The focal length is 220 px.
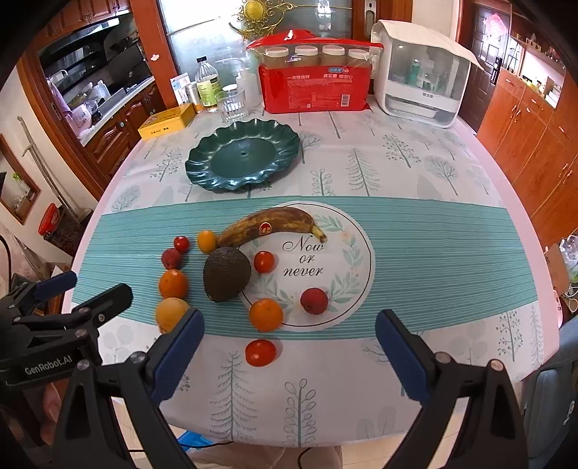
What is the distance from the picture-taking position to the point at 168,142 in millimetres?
516

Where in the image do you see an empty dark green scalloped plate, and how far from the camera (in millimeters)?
(244, 158), 422 millimeters

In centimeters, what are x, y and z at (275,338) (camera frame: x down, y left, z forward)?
(11.2, 1.8, 25.8)

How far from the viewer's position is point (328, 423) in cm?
20.0

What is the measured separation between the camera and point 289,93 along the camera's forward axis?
1.517 feet

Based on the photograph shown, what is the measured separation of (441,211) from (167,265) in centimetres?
47.3

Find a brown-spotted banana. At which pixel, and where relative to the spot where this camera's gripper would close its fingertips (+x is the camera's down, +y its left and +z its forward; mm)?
(274, 225), offset (-69, 23, 183)

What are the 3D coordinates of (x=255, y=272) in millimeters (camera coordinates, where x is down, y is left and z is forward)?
(34, 47, 304)

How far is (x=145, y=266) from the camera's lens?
1.052 feet

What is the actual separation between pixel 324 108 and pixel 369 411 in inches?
25.88

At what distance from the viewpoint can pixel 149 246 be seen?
340mm

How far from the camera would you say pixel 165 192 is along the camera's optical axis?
1.328 ft

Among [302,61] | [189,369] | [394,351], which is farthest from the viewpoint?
[302,61]

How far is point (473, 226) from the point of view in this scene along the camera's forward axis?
312 mm

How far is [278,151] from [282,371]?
1.287 feet

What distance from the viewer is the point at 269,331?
0.809 feet

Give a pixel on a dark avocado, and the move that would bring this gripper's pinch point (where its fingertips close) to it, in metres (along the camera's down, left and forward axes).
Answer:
(226, 274), offset (-0.006, 0.075, 0.118)

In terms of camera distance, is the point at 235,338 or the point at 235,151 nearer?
the point at 235,338

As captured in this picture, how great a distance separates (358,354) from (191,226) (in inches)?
12.84

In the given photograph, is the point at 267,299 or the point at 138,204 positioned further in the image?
the point at 138,204
